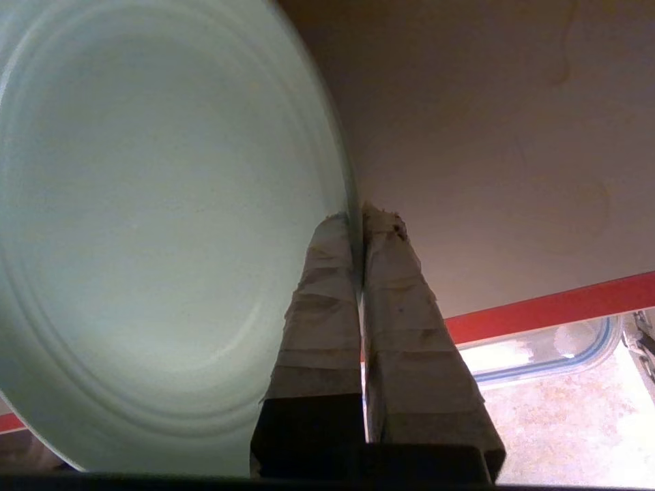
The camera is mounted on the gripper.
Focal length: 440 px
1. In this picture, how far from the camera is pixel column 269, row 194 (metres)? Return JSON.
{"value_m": 0.154}
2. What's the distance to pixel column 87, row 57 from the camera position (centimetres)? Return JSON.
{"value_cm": 16.7}
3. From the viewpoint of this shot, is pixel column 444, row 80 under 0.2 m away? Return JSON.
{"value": true}
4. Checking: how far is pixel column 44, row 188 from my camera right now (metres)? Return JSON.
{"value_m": 0.190}
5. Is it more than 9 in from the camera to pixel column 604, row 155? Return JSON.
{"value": false}
